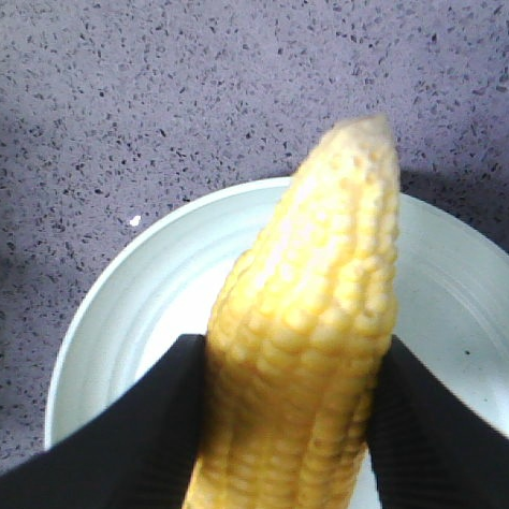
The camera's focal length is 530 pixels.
The distance separating the white plate seen at <477, 319> from the fingertips is 3.3 inches.
